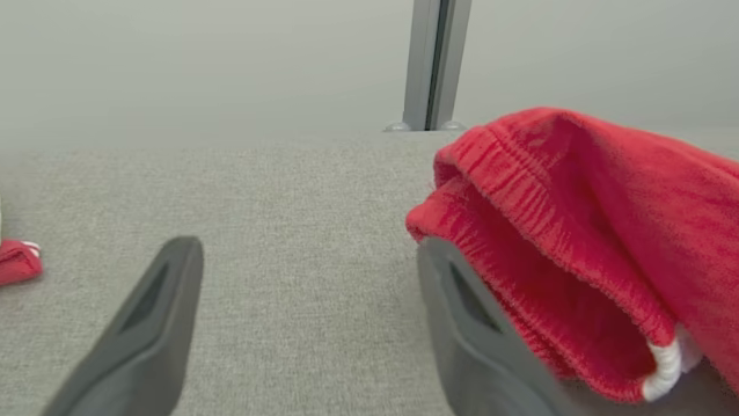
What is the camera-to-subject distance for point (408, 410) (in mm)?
203

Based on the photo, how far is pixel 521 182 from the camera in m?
0.171

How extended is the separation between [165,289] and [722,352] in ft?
0.542

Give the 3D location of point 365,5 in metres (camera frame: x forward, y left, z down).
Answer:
(0.632, 0.005, -0.225)

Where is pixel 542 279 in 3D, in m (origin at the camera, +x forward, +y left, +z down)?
(0.192, -0.057, 0.024)

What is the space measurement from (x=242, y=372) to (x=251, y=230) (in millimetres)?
95

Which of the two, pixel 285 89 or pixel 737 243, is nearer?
pixel 737 243

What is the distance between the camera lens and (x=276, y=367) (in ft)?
0.708

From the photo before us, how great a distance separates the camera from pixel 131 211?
307mm

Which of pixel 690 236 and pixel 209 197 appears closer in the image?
pixel 690 236

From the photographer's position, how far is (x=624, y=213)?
16.7cm

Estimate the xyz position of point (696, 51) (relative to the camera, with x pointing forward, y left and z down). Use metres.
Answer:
(0.706, -0.393, -0.188)

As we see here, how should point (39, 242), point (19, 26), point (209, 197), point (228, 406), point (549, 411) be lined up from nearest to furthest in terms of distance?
1. point (549, 411)
2. point (228, 406)
3. point (39, 242)
4. point (209, 197)
5. point (19, 26)

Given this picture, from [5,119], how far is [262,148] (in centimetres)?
45.4

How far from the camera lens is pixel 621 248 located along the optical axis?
177mm

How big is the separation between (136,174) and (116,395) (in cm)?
30.1

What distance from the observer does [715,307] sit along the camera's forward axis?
6.65 inches

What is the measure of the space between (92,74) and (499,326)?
663mm

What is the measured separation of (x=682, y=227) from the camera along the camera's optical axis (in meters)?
0.163

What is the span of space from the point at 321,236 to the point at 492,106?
487mm

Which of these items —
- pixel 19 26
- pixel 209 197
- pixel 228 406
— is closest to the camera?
pixel 228 406

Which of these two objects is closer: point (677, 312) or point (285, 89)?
point (677, 312)

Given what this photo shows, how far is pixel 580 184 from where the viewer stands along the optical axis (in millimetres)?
171
